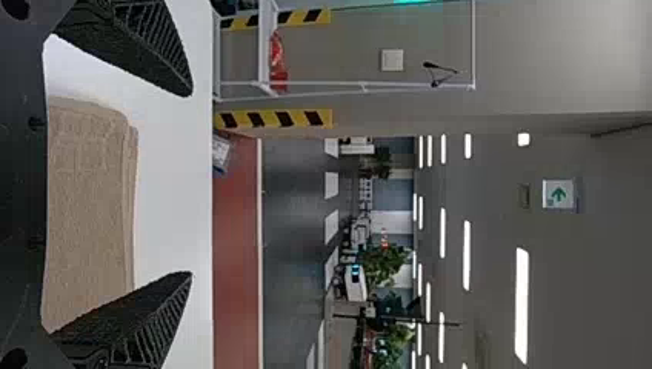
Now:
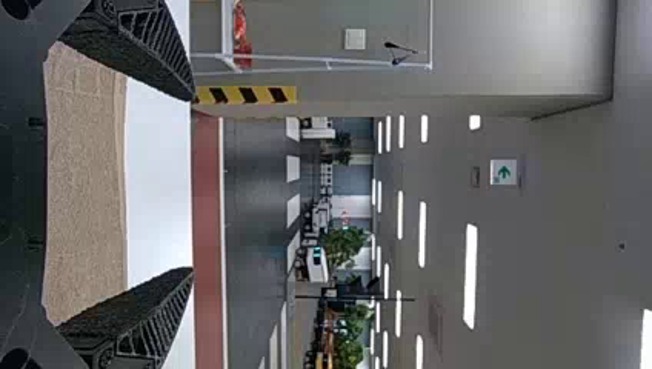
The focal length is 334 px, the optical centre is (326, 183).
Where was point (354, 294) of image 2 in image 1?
[394, 315]
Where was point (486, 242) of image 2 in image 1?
[539, 267]
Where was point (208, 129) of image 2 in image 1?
[246, 150]
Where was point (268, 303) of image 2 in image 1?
[305, 321]
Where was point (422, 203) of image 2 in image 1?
[466, 223]
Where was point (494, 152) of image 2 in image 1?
[546, 172]
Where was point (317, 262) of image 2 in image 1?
[355, 280]
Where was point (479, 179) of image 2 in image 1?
[529, 200]
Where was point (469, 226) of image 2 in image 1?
[519, 250]
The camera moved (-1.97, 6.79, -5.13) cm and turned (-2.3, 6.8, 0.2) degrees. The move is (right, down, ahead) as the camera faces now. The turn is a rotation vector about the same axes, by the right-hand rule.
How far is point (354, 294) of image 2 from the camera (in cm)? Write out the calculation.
Same point in image 1: (394, 315)
Lens distortion: small
Without the rotation = (394, 315) rotated by (2.3, -6.8, -0.2) degrees = (353, 298)
Shift in y = 298 - 294 = 4 px, too small to triangulate
Depth ≈ 668.0 cm
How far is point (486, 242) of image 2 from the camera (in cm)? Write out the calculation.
Same point in image 1: (539, 267)
Lens distortion: small
Without the rotation = (539, 267) rotated by (2.3, -6.8, -0.2) degrees = (486, 247)
Shift in y = 247 - 242 = 5 px, too small to triangulate
Depth ≈ 365.0 cm
